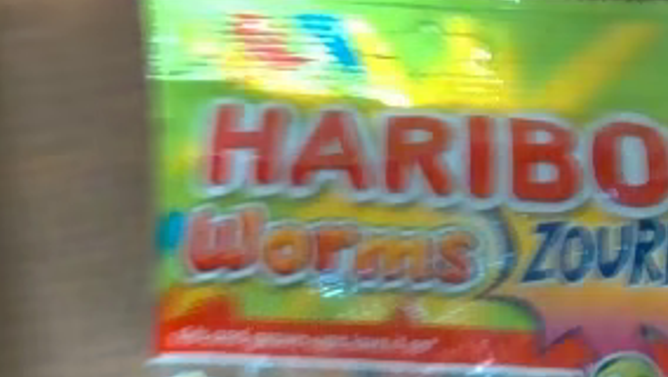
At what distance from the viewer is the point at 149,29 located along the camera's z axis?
0.19m

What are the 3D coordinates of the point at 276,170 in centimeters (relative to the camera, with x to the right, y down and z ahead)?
(-1.3, -0.4, 17.5)

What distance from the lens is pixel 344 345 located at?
0.16m

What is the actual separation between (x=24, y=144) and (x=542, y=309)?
0.446 ft

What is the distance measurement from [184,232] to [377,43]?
6.3 centimetres

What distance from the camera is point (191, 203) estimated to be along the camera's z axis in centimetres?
17.5

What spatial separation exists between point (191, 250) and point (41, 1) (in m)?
0.09

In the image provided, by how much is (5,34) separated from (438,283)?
13.3 centimetres

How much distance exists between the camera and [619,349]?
0.533 ft

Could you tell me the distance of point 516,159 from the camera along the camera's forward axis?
6.86 inches

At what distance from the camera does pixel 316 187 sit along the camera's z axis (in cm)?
17.4

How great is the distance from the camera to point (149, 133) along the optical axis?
0.20 meters

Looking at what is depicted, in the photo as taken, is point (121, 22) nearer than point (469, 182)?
No

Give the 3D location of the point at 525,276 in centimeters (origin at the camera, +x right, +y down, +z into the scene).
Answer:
(4.2, 1.9, 16.7)

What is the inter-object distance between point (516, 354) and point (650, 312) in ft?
0.10

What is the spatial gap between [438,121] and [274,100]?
3.8cm

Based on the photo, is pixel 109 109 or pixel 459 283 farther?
pixel 109 109

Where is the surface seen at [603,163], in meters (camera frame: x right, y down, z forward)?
(0.060, -0.005, 0.174)

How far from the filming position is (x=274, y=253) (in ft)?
0.56

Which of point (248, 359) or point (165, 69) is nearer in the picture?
point (248, 359)

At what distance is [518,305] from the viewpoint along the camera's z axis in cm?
16.5
